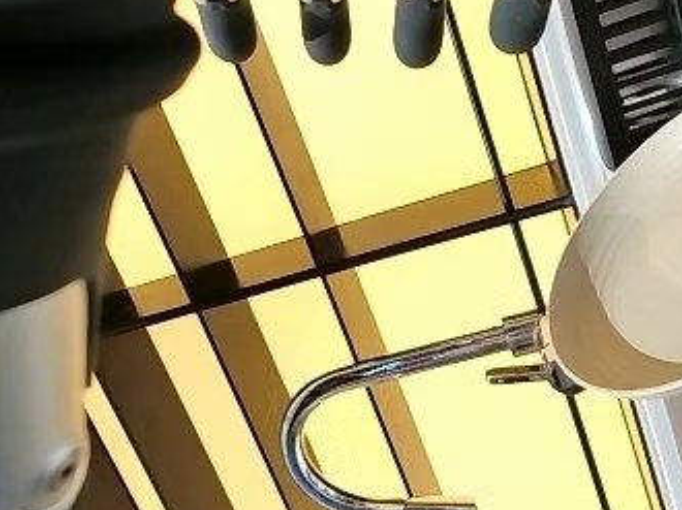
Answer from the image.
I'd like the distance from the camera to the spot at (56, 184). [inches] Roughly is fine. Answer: 2 in.
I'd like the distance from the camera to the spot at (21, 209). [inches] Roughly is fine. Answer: 2 in.
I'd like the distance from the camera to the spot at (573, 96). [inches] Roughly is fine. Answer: 21 in.
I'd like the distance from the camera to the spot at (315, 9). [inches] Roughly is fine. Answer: 7 in.
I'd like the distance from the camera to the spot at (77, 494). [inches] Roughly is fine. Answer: 3 in.
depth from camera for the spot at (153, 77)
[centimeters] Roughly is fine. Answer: 6 cm.
